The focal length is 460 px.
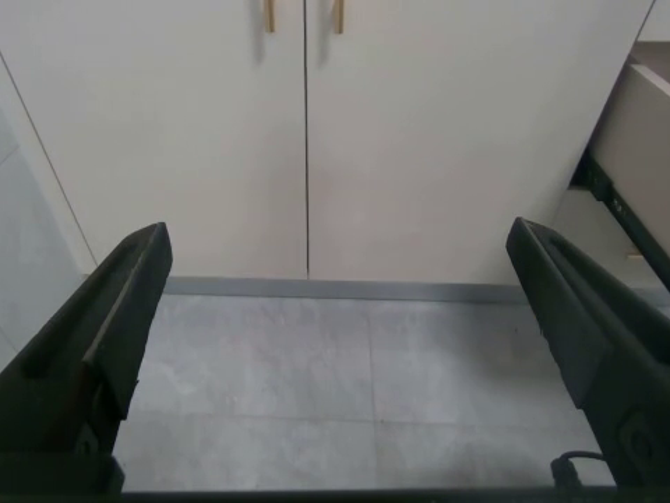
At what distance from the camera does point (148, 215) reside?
0.786 metres

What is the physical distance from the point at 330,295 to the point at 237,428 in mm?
359

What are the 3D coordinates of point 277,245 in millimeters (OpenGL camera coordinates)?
(-111, 12, -851)

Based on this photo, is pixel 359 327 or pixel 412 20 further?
pixel 359 327

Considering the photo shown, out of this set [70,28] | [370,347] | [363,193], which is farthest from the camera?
[370,347]

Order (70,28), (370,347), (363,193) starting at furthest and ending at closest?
(370,347) > (363,193) > (70,28)

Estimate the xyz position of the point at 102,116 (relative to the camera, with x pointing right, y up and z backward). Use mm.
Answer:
(-349, 202, -660)

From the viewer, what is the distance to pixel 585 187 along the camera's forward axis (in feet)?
2.476

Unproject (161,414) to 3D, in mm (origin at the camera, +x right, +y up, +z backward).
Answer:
(-319, -298, -809)

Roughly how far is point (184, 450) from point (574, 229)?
2.544 ft

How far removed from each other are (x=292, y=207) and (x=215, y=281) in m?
0.321

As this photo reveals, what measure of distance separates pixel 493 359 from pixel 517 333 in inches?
3.72

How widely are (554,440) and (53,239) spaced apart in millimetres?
956

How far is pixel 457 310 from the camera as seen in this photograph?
1022 millimetres

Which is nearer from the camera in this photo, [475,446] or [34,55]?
[34,55]

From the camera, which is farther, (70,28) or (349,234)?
(349,234)

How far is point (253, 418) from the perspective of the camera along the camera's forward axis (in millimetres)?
817

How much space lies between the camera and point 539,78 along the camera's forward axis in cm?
64.0

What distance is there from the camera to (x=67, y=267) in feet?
2.722

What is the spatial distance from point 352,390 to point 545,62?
24.57 inches

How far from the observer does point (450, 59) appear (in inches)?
24.39

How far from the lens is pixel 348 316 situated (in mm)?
1008

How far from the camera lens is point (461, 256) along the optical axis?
0.878 metres
